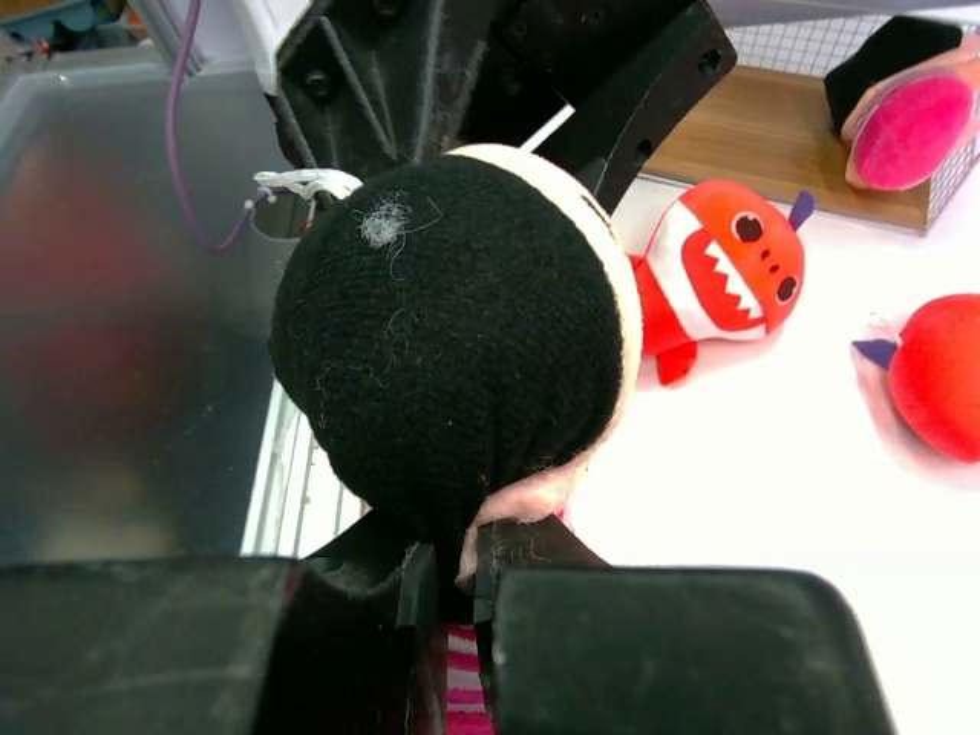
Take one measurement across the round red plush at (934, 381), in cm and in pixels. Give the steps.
Real span ≈ 10.3 cm
Edges: (934, 300), (934, 447)
Span in pixels = 447 - 300 = 147 px
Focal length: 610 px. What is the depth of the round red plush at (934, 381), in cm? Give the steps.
Distance = focal length · real span / span in pixels = 610 · 10.3 / 147 = 42.7 cm
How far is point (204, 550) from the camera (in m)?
0.455
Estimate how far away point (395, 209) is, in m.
0.094
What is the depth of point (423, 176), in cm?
9.6
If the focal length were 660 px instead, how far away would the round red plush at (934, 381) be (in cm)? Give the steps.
Distance = focal length · real span / span in pixels = 660 · 10.3 / 147 = 46.2 cm
